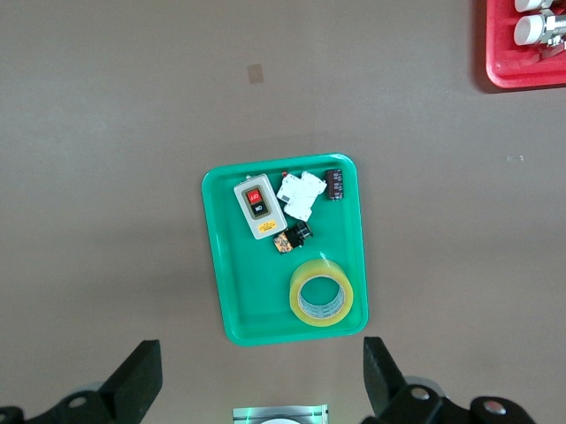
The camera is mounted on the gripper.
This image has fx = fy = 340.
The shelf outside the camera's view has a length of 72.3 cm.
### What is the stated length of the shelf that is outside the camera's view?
The stated length of the shelf is 72.3 cm.

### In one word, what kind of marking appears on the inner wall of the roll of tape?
Text

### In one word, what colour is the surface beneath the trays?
Grey

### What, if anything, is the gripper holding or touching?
The gripper is not holding or touching anything.

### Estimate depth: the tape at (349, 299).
Approximately 23.4 inches

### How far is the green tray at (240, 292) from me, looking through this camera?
Approximately 25.3 inches

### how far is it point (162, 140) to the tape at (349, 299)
Approximately 16.7 inches

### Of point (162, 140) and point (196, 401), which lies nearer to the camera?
Point (162, 140)

